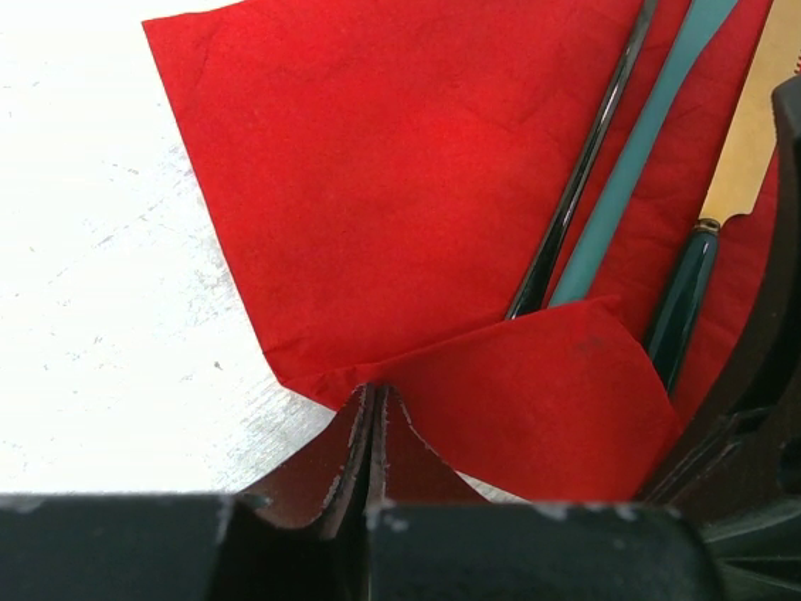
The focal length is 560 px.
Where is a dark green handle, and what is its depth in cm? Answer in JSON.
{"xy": [668, 336], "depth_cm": 15.4}
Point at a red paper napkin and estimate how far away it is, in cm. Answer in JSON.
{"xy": [384, 135], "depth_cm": 15.7}
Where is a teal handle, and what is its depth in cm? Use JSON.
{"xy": [570, 282], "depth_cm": 15.6}
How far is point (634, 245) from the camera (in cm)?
16.0
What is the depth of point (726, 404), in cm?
10.9
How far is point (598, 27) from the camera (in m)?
0.162
